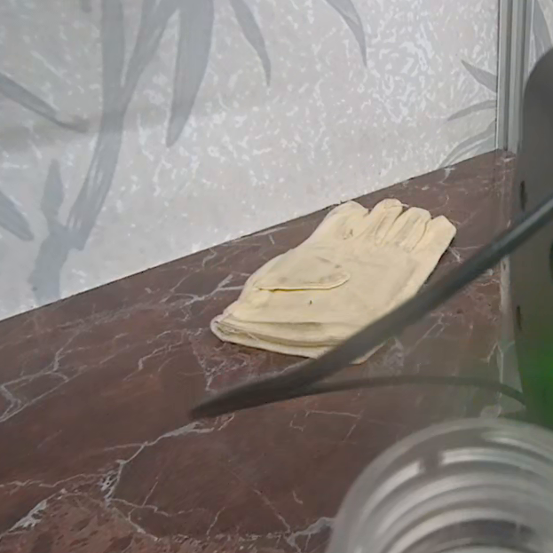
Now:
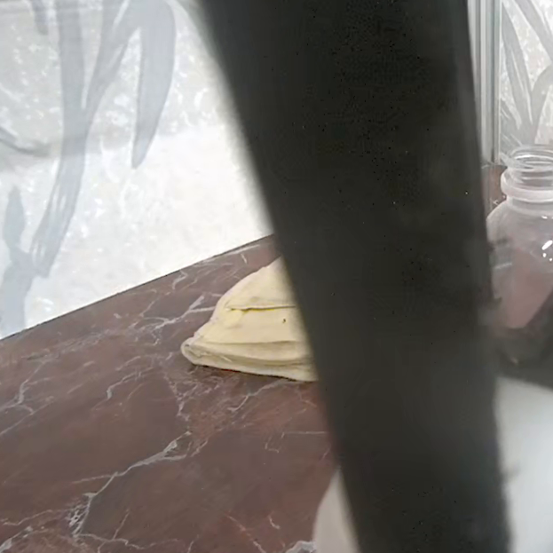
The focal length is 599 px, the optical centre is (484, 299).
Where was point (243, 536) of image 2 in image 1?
[268, 509]
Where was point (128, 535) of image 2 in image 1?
[157, 502]
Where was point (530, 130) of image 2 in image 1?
out of view
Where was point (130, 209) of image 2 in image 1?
[164, 186]
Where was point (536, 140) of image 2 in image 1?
out of view
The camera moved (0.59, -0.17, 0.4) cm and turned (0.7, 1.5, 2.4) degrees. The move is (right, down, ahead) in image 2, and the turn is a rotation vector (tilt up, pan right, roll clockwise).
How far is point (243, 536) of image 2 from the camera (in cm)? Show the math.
Match in image 1: (268, 509)
Lens distortion: small, but non-square pixels can throw off triangulation
Depth ≈ 31.6 cm
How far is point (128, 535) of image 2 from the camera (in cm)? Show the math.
Match in image 1: (157, 502)
Lens distortion: small, but non-square pixels can throw off triangulation
Depth ≈ 31.8 cm
